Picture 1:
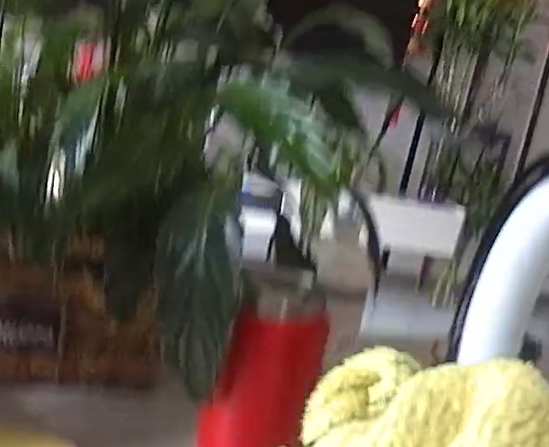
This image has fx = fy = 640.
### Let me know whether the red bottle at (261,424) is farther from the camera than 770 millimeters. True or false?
false

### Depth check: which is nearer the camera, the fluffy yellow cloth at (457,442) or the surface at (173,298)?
It's the fluffy yellow cloth at (457,442).

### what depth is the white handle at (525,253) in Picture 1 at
178 millimeters, roughly.

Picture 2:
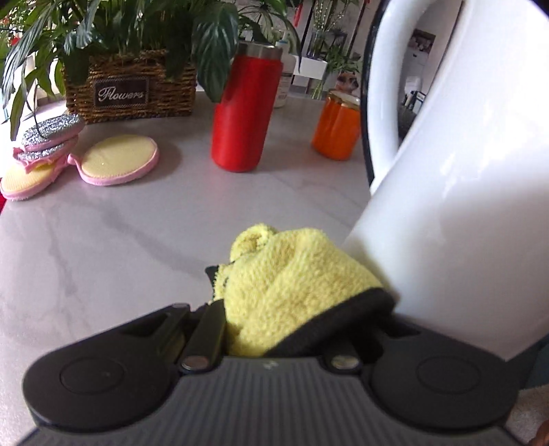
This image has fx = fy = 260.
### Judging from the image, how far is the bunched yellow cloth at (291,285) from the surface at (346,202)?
About 263 millimeters.

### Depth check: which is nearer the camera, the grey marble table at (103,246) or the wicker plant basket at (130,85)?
That would be the grey marble table.

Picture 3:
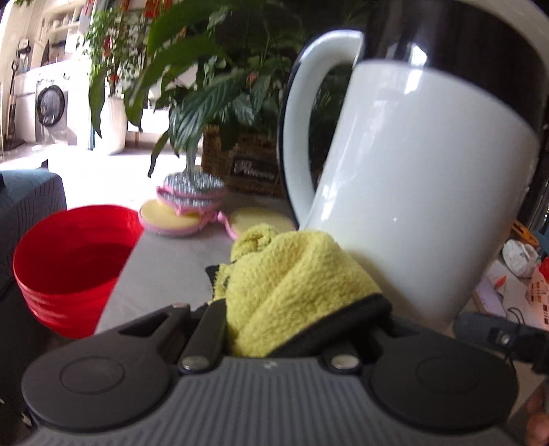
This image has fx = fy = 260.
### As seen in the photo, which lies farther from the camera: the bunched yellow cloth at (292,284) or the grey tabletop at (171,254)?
The grey tabletop is further away.

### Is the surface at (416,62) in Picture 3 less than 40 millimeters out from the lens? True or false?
false

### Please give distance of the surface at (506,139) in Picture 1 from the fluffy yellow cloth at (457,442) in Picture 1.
Roughly 2609 millimeters.

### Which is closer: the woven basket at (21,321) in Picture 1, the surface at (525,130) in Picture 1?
The woven basket at (21,321) in Picture 1 is in front.

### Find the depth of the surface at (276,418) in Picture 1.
Looks like 339 millimeters.

